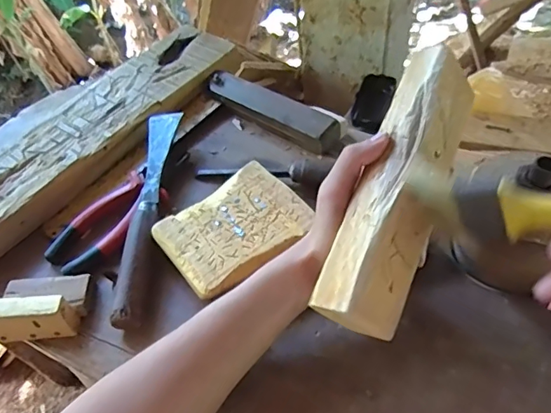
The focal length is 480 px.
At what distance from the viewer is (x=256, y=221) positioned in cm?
45.7

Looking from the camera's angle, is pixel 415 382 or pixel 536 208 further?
pixel 415 382

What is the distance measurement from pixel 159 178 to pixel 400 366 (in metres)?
0.309

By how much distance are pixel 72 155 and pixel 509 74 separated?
1.792 meters

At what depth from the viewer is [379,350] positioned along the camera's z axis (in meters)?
0.408

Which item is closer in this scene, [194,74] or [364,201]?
[364,201]

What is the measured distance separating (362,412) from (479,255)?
0.173 m

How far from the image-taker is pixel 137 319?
1.432ft

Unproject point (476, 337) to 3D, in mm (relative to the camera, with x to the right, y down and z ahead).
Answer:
(167, 108, 405)

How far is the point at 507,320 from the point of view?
412mm

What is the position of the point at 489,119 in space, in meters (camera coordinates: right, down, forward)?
(0.286, -0.117, 0.648)

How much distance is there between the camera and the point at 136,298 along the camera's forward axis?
0.444m

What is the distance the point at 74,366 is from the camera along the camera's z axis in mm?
432

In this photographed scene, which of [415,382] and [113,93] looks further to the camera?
[113,93]

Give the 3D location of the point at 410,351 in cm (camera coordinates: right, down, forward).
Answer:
(11.2, 11.9, 40.3)

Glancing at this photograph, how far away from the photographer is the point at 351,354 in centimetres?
41.0

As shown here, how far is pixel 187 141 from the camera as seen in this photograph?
0.595m

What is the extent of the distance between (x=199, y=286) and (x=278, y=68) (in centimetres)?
50.6

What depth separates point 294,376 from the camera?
40.1cm

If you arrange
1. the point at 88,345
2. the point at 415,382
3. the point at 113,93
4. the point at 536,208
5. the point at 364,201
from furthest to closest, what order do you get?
1. the point at 113,93
2. the point at 88,345
3. the point at 415,382
4. the point at 364,201
5. the point at 536,208

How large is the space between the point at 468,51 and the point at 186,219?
2.052 meters

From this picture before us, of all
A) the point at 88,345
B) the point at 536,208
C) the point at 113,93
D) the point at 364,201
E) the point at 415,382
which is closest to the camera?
the point at 536,208

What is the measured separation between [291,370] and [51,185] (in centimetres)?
33.2
